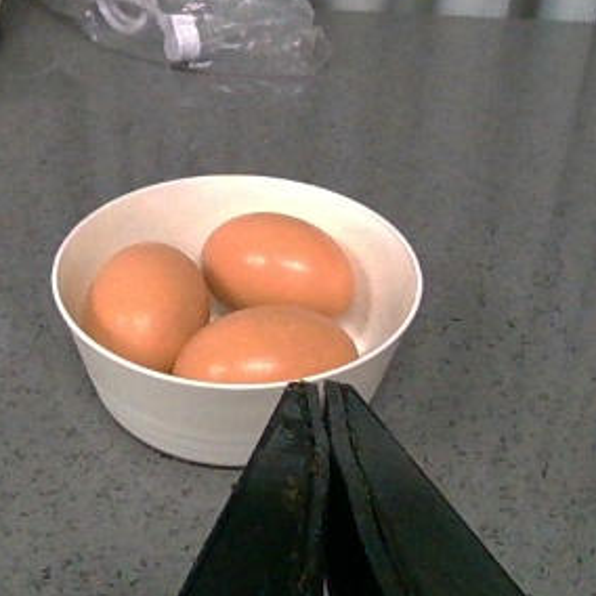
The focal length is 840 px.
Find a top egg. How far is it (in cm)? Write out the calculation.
Position in the image: (265, 257)
Endpoints: (202, 256), (350, 269)
Size in the image = √((350 - 202)² + (269 - 256)²) = 149 px
Physical size ≈ 5.3 cm
Distance from the camera = focal length · physical size / size in the image = 840 · 5.3 / 149 = 29.9 cm
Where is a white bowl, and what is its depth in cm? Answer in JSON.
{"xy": [200, 420], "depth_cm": 23.5}
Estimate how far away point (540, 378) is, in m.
0.297
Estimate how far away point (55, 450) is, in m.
0.264
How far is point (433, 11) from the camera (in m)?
0.706
